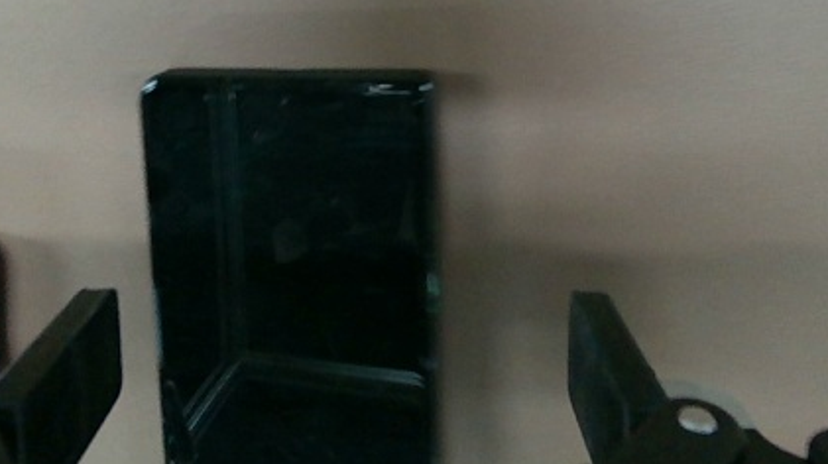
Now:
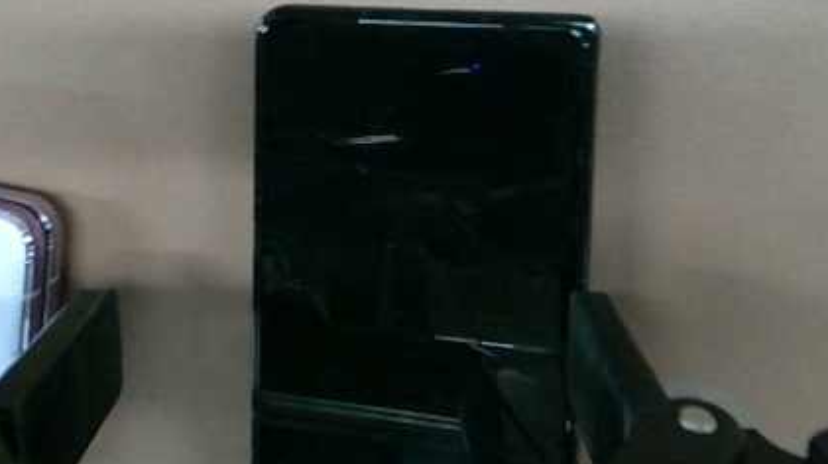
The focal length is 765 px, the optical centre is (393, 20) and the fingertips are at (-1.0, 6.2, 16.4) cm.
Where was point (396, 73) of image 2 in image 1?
[257, 130]
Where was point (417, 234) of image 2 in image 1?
[288, 268]
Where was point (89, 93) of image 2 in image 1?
[11, 148]
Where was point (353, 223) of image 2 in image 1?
[231, 260]
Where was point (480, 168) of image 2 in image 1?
[335, 210]
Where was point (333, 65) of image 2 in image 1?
[204, 125]
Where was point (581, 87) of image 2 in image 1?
[416, 142]
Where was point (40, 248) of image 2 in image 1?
out of view
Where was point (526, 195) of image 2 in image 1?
[378, 231]
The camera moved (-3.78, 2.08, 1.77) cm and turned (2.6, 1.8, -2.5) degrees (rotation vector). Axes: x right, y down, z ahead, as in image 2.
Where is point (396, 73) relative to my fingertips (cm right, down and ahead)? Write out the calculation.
Same point in image 1: (257, 130)
Lens distortion: small
With the camera's turn undone = (257, 130) rotated by (-2.6, -1.8, 2.5) degrees = (225, 160)
Disparity in x = 225 - 396 = -171 px
Pixels from centre = 225 - 393 = -168 px
Depth = (focal length * move right - pixels from centre * move ahead) / disparity = (765 * (-3.78) - (-168) * 1.77) / (-171) = (-2891.7 - (-297.36)) / (-171) = -2594.34 / (-171) = 15.2 cm
Right of the camera = (x - centre x) * depth / focal length = (396 - 393) * 15.2 / 765 = 0.1 cm
Down from the camera = (y - centre y) * depth / focal length = (73 - 20) * 15.2 / 765 = 1.1 cm
Offset = (right, down, depth) - fingertips = (0.1, 1.1, 15.2) - (-1.0, 6.2, 16.4) = (1.1, -5.1, -1.2) cm
Between the fingers? no
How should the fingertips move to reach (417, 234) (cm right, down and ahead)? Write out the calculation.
Same point in image 1: (288, 268)
Lens distortion: small
With the camera's turn undone = (288, 268) rotated by (-2.6, -1.8, 2.5) degrees = (250, 303)
Disparity in x = 250 - 417 = -167 px
Pixels from centre = 250 - 393 = -143 px
Depth = (focal length * move right - pixels from centre * move ahead) / disparity = (765 * (-3.78) - (-143) * 1.77) / (-167) = (-2891.7 - (-253.11)) / (-167) = -2638.59 / (-167) = 15.8 cm
Right of the camera = (x - centre x) * depth / focal length = (417 - 393) * 15.8 / 765 = 0.5 cm
Down from the camera = (y - centre y) * depth / focal length = (234 - 20) * 15.8 / 765 = 4.4 cm
Offset = (right, down, depth) - fingertips = (0.5, 4.4, 15.8) - (-1.0, 6.2, 16.4) = (1.5, -1.8, -0.6) cm
Between the fingers? maybe
